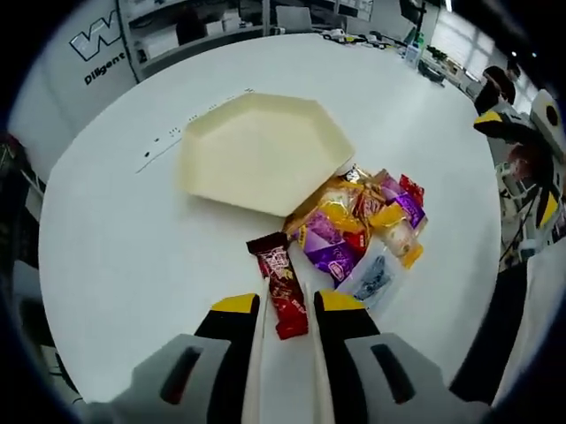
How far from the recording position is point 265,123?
0.25 metres

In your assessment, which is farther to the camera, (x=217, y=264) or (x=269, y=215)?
(x=269, y=215)

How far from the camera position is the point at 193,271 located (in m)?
0.16

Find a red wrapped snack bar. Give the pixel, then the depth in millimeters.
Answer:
(279, 281), 152 millimeters

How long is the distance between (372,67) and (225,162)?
0.65 metres

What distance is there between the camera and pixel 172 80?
38.4 cm

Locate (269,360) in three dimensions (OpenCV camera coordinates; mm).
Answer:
(-15, 133, 126)

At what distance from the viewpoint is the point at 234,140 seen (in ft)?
0.77

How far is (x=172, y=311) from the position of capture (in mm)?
140

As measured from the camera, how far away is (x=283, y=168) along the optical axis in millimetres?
215

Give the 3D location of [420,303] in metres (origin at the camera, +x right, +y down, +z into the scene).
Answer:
(0.148, 0.102, 0.148)

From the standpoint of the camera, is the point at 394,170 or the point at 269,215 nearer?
the point at 269,215

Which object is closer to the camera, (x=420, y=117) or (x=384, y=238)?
(x=384, y=238)

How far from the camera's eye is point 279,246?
159mm

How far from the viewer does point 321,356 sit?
0.184 ft

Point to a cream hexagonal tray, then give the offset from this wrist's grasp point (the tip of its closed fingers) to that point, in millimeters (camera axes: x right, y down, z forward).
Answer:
(265,150), offset (-24, -128, 103)

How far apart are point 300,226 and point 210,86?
0.40m

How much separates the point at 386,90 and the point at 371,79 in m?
0.06

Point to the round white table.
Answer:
(115,256)

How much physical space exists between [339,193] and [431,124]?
37.7cm
